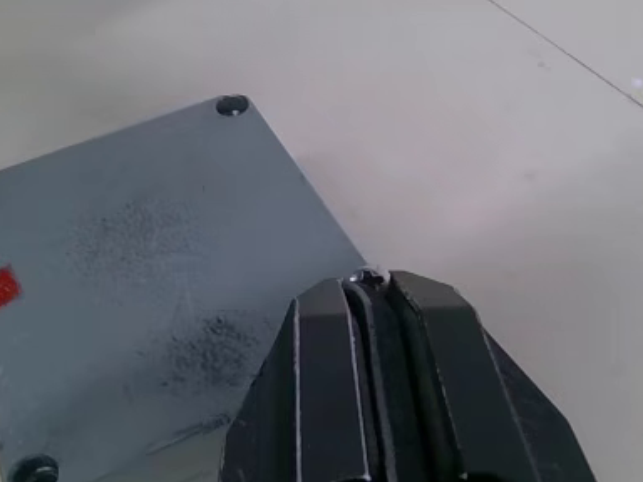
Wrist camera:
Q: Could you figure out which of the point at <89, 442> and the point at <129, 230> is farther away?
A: The point at <129, 230>.
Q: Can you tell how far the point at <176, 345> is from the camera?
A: 10.8 cm.
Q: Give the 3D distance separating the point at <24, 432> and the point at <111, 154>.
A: 6.3 cm.
